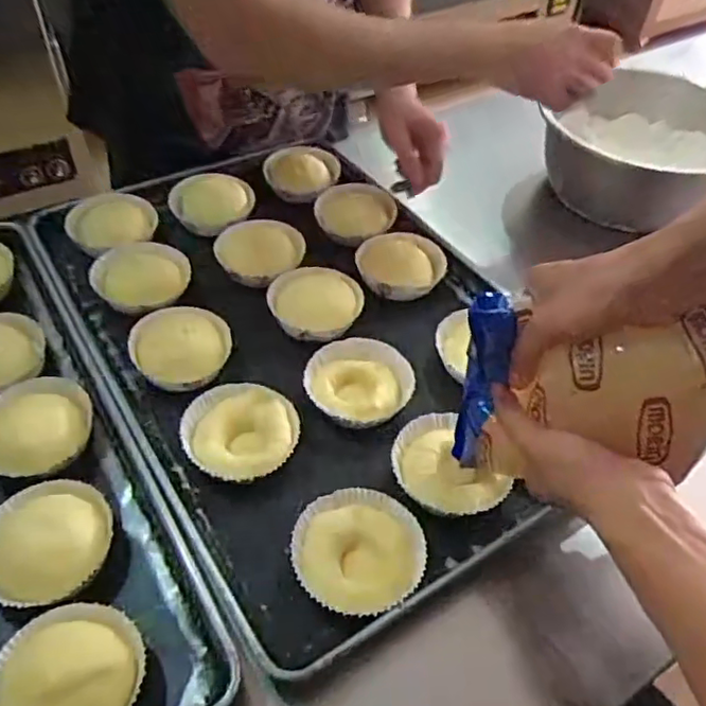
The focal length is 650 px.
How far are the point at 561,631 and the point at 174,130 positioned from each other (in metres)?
0.694

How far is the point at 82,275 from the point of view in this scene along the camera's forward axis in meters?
0.712

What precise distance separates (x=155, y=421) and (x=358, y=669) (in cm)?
26.9

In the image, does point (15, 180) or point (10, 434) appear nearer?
point (10, 434)

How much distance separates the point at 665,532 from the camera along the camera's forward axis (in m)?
0.376

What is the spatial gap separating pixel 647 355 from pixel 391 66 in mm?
433

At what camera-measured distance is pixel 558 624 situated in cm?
49.5

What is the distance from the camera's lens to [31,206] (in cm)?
219.4

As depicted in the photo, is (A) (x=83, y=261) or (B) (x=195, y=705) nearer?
(B) (x=195, y=705)

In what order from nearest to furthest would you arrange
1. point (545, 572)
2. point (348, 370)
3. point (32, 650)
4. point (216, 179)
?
1. point (32, 650)
2. point (545, 572)
3. point (348, 370)
4. point (216, 179)

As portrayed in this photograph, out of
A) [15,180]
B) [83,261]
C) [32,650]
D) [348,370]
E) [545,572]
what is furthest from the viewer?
[15,180]

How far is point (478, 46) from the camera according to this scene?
0.683m

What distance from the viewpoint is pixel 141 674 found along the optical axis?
425mm

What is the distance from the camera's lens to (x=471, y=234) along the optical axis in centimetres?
152.9

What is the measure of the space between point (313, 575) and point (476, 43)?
0.557 m

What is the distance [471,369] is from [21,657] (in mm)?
376

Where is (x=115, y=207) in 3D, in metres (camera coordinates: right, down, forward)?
(-0.277, -0.169, 0.752)

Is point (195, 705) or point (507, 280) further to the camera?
point (507, 280)

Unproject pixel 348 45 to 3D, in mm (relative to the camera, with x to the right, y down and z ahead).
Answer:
(-5, -317, 666)

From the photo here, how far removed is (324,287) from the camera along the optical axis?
67.9 cm

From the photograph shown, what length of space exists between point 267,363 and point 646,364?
37.3 cm

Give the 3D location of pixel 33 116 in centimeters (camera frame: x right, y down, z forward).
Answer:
(-90.6, -67.1, 183.2)

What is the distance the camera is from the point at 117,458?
0.558 m
